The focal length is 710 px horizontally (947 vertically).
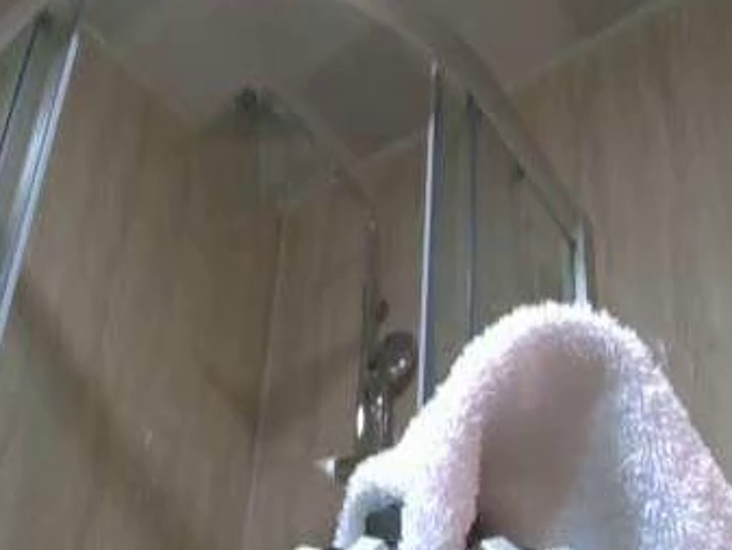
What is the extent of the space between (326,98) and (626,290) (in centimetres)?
78.9

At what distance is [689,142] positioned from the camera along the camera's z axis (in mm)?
1305

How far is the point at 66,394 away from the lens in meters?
1.402

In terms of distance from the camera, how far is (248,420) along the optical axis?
5.814 feet

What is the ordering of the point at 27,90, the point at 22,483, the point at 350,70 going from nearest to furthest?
the point at 27,90 → the point at 22,483 → the point at 350,70

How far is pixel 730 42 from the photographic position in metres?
1.321

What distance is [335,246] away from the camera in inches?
72.41

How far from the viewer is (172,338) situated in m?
1.641

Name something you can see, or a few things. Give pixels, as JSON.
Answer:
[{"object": "towel", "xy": [596, 440]}]

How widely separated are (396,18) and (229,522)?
1018 mm

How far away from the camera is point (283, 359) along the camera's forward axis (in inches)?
71.60

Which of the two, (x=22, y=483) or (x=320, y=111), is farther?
(x=320, y=111)

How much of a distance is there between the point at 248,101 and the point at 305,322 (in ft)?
1.431

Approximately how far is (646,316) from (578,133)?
0.366m

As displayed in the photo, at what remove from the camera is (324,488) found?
1.575 metres

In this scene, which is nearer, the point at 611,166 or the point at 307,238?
the point at 611,166

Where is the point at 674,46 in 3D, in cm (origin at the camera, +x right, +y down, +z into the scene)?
(61.1, -33.9, 139.5)

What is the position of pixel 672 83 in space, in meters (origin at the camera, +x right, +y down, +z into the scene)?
(0.596, -0.279, 1.370)
